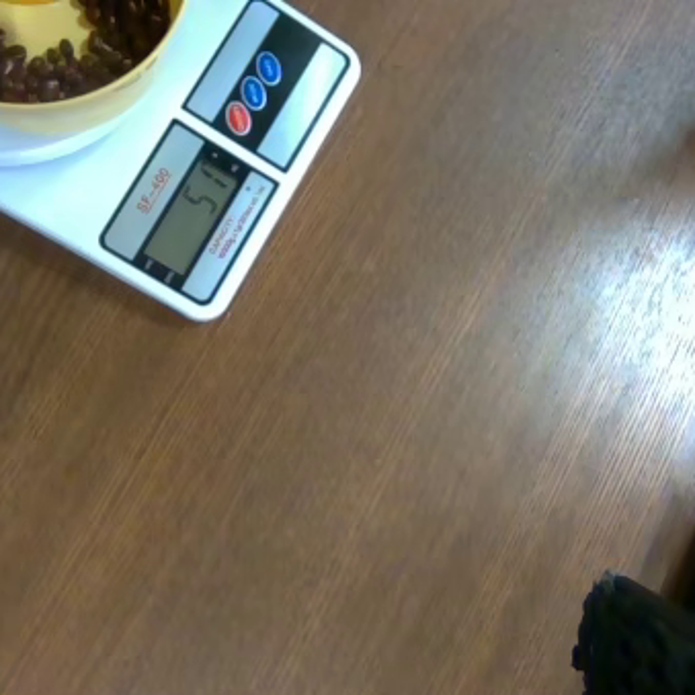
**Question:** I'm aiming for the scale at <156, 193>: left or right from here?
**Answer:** Left.

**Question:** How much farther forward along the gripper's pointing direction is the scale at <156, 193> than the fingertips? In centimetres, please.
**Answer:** 23.0 cm.

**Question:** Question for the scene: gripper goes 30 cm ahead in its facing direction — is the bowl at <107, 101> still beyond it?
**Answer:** No.

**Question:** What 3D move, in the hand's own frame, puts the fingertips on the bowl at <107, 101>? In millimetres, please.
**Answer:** Left 69 mm, up 53 mm and forward 210 mm.

